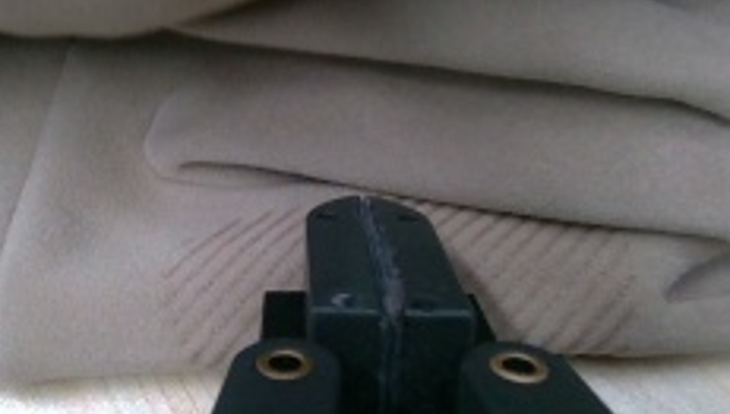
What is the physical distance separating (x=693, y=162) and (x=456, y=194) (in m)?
0.033

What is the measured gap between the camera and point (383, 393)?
0.076m

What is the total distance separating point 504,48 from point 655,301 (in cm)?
4.1

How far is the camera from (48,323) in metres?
0.094

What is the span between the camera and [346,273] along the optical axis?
82 millimetres

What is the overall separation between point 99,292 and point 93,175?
23 millimetres

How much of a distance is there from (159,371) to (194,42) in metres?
0.058

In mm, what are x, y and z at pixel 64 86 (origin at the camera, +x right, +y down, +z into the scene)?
(-54, -22, 118)

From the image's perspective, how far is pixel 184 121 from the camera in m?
0.112

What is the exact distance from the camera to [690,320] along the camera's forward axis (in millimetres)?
98

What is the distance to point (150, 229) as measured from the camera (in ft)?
0.344

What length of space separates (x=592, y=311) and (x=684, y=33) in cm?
4.1

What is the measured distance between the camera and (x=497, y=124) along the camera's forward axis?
10.7 cm

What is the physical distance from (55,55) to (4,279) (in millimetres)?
46

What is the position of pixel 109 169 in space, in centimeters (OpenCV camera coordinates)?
(-4.3, -0.6, 11.0)

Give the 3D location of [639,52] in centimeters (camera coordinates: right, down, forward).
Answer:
(3.8, -2.2, 9.9)

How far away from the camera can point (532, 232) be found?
104mm

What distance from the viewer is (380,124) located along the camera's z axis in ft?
0.359
